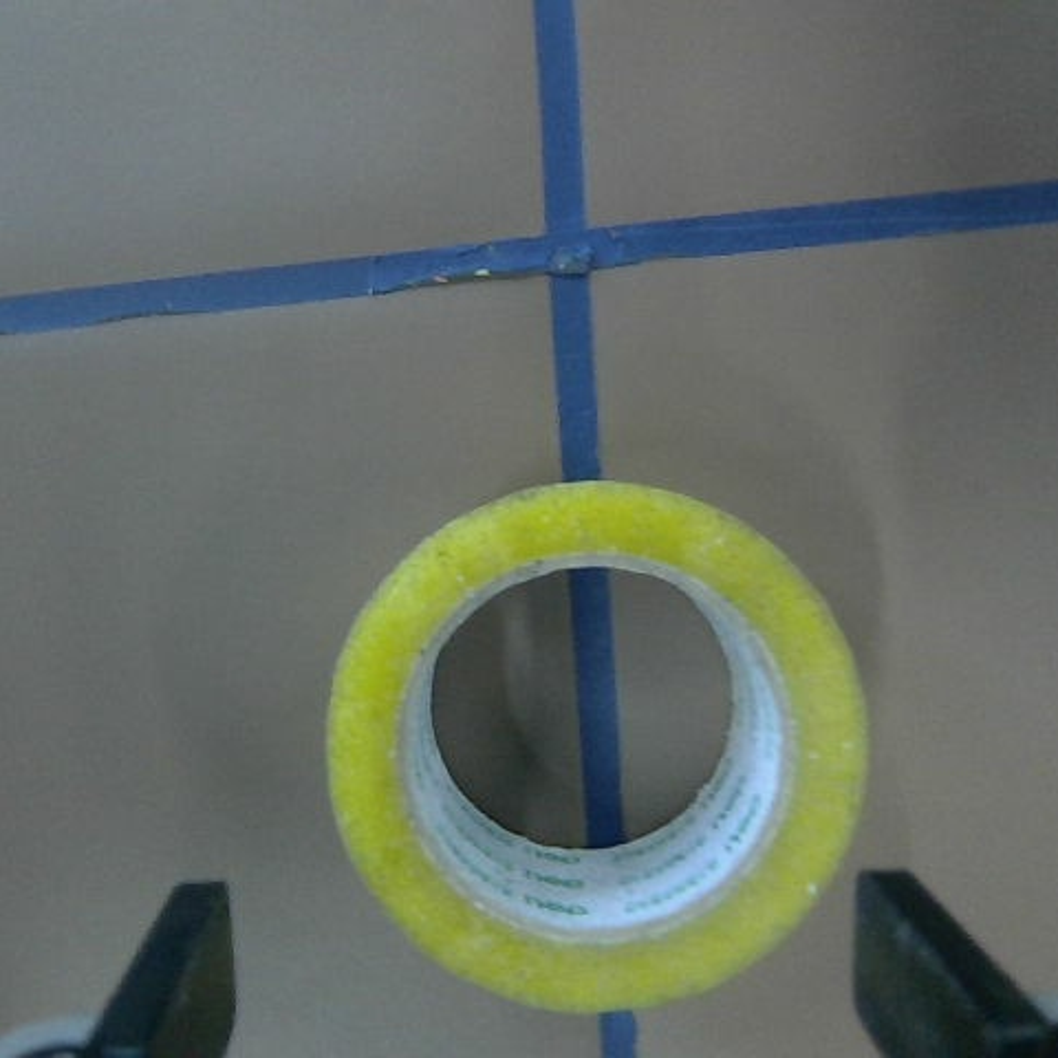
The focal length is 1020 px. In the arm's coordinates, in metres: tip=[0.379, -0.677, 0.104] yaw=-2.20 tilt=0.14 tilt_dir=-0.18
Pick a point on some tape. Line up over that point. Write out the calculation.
Tape: pixel (640, 924)
Where the gripper would land: (536, 766)
Error right in the picture ≈ 0.021 m
Error up in the picture ≈ -0.024 m
Picture right, in the arm's axes = (cos(yaw), sin(yaw)) = (cos(-2.20), sin(-2.20)) = (-0.589, -0.808)
Picture up, in the arm's axes = (-sin(yaw), cos(yaw)) = (0.808, -0.589)
Move = error right · picture right + error up · picture up = 0.021 · (-0.589, -0.808) + (-0.024) · (0.808, -0.589) = (-0.032, -0.003) m
New position = tip + move = (0.379, -0.677) + (-0.032, -0.003) = (0.347, -0.680) m
Distance to move = √((-0.032)² + (-0.003)²) = 0.032 m
Lined up before the move (within 0.02 m)? 0.032 ≥ 0.02, so no
